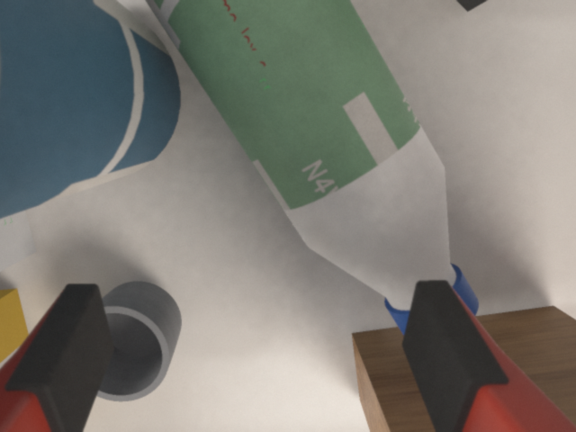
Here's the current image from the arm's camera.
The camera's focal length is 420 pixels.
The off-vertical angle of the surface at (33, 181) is 0°.
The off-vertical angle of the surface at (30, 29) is 0°.
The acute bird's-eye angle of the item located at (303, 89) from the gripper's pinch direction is 57°.
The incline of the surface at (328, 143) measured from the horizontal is 9°.
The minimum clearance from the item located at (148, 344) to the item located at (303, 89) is 6.4 centimeters.
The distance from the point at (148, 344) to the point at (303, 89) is 13.4 centimeters.
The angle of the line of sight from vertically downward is 12°.
